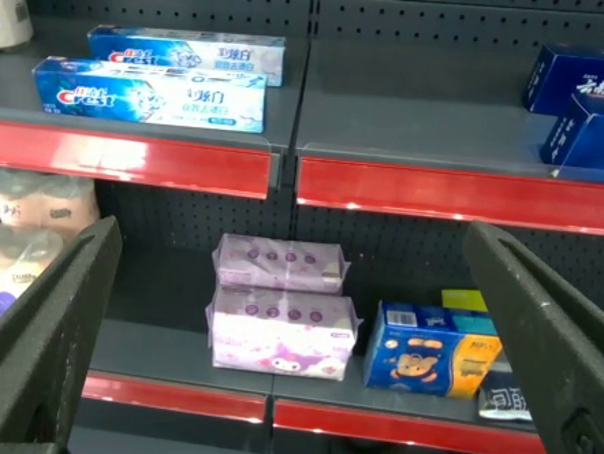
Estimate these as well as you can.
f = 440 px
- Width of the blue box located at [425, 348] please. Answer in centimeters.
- 16.7 cm.
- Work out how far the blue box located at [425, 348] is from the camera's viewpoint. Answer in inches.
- 23.3 in.
